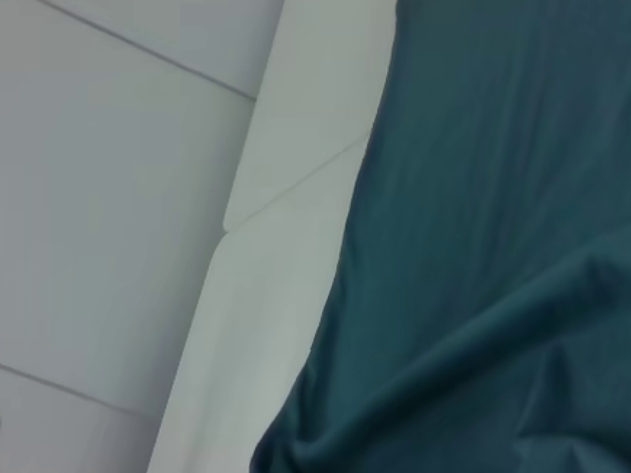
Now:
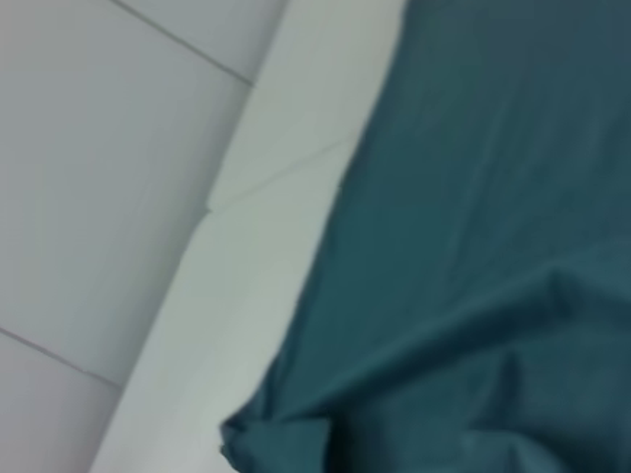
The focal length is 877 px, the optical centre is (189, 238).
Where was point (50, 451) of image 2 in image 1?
out of view
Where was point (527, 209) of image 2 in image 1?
[553, 194]
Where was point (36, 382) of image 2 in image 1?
[71, 426]
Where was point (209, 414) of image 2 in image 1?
[248, 442]
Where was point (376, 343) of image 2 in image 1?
[411, 352]
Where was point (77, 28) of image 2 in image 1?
[72, 64]
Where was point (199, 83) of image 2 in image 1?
[201, 104]
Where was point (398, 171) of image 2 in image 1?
[412, 170]
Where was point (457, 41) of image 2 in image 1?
[457, 29]
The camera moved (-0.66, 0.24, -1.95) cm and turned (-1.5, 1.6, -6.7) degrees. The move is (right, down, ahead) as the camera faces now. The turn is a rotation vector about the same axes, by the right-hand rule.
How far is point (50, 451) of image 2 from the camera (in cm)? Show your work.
Match in image 1: out of view, so can't triangulate
Estimated depth ≈ 94.2 cm
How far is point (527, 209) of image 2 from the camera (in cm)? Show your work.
Match in image 1: (553, 194)
Lens distortion: small
Without the rotation = (553, 194) rotated by (1.5, -1.6, 6.7) degrees = (529, 213)
Parallax in y = 213 − 209 = 4 px, too small to triangulate
Estimated depth ≈ 44.1 cm
